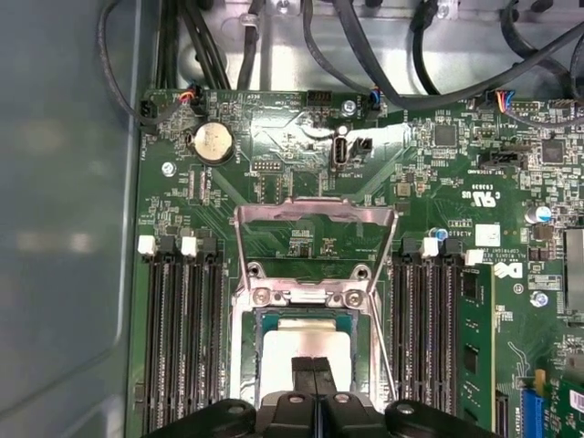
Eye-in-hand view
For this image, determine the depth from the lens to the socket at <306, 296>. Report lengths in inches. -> roughly 7.1 inches
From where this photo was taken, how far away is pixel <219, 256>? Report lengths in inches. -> roughly 7.3 inches
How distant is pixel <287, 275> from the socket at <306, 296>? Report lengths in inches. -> roughly 0.6 inches
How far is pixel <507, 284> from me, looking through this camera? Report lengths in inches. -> roughly 7.4 inches
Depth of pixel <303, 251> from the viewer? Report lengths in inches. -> roughly 7.4 inches
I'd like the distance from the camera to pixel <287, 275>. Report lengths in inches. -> roughly 7.4 inches
